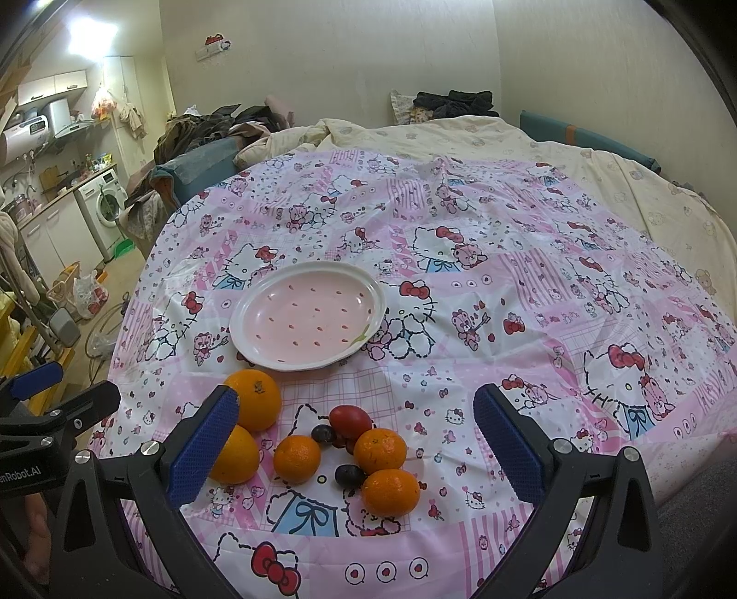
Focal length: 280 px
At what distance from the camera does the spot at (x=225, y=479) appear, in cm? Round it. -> 19 centimetres
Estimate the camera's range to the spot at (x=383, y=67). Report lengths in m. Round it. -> 1.20 metres
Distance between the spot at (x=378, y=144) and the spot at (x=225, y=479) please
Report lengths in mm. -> 1002 millimetres
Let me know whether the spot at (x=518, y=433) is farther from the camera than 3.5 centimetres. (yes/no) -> Yes
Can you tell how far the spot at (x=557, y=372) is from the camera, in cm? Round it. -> 25 centimetres
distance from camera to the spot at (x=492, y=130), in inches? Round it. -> 39 inches
